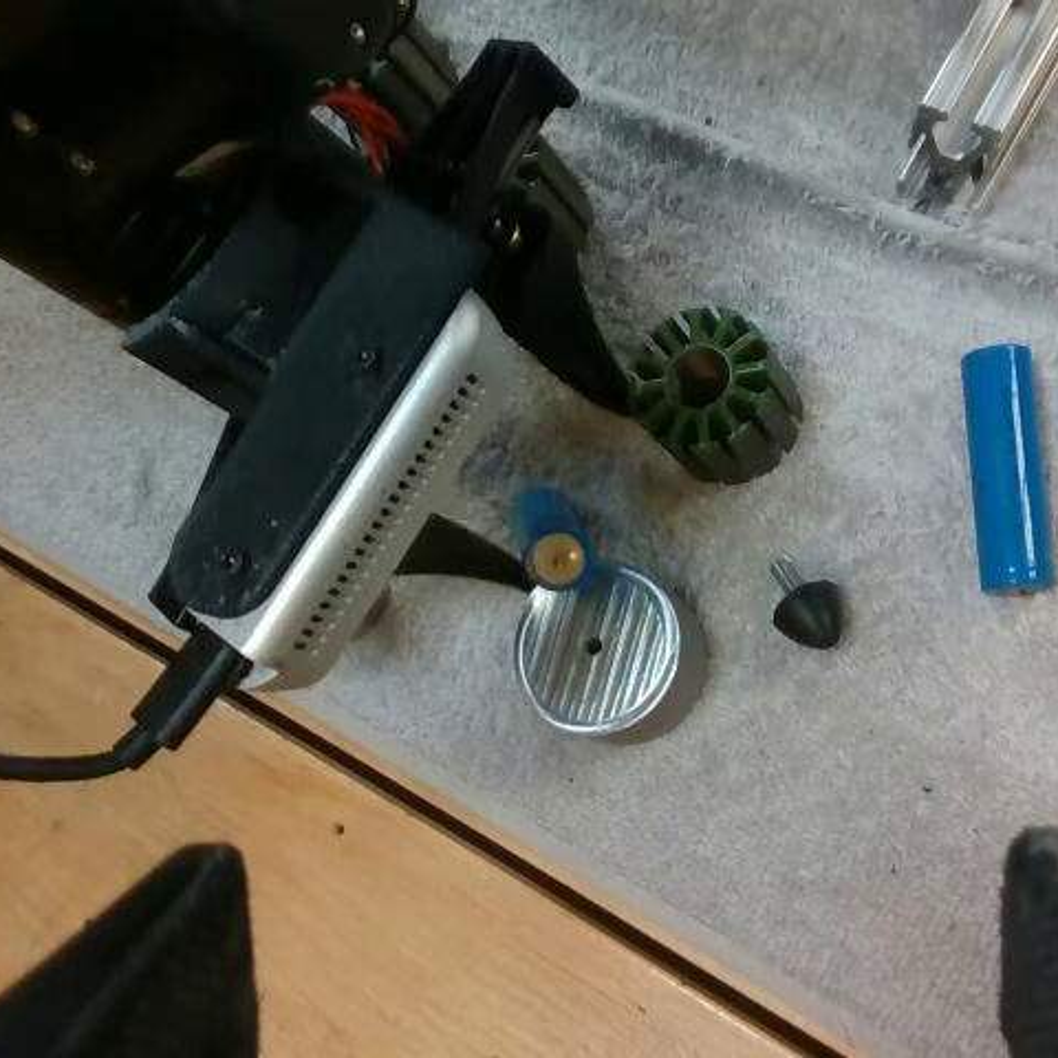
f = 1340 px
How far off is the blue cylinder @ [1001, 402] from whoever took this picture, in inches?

Around 14.0 inches.

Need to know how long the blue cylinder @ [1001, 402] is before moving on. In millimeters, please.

close to 65 millimeters

